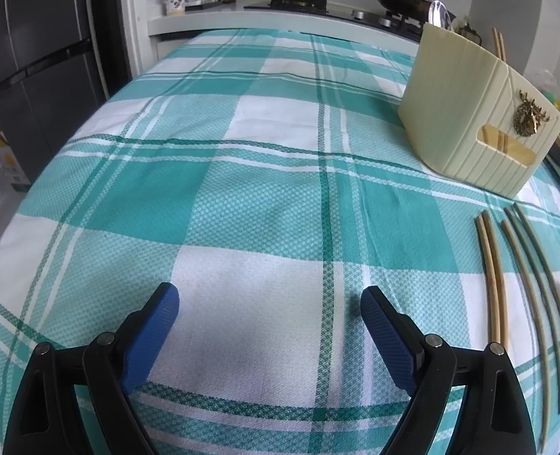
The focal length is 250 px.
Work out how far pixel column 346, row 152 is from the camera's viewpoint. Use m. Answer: 0.192 m
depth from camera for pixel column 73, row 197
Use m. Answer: 0.138 m
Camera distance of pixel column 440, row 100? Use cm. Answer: 16.4 cm
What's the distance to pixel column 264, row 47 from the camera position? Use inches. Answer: 14.8 in
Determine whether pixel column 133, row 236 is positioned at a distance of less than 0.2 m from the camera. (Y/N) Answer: Y
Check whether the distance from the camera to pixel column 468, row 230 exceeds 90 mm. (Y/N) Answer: Y
